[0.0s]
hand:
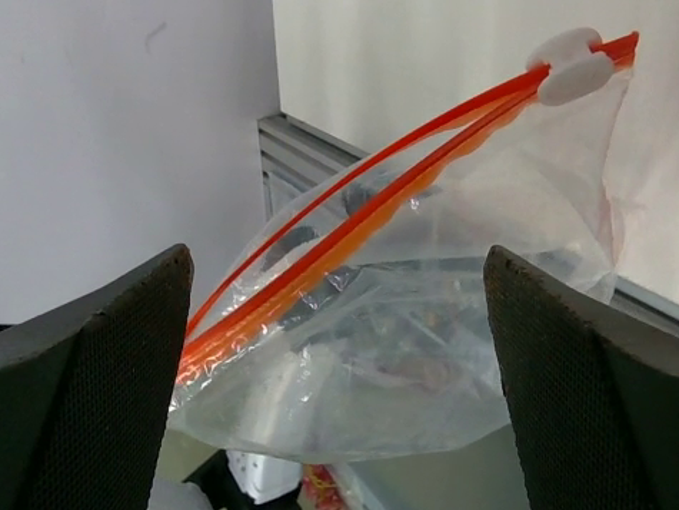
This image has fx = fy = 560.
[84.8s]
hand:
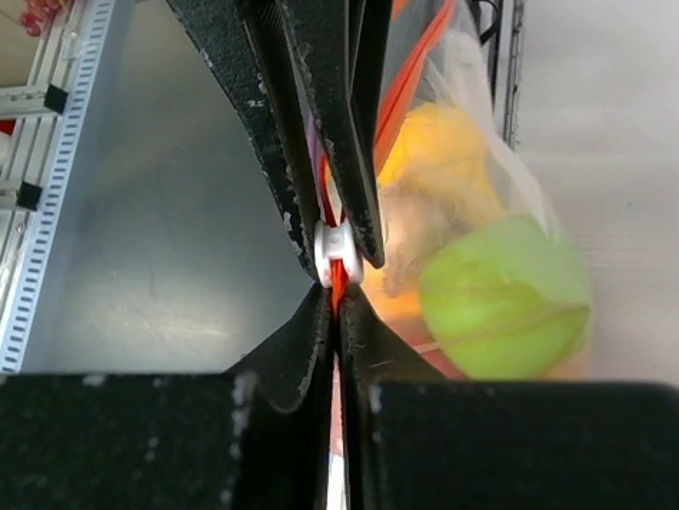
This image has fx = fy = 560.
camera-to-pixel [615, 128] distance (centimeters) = 40.8
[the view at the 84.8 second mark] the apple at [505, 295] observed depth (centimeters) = 29.0
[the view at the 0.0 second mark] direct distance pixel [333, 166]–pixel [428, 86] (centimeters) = 19.6
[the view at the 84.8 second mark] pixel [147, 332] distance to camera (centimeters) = 55.2
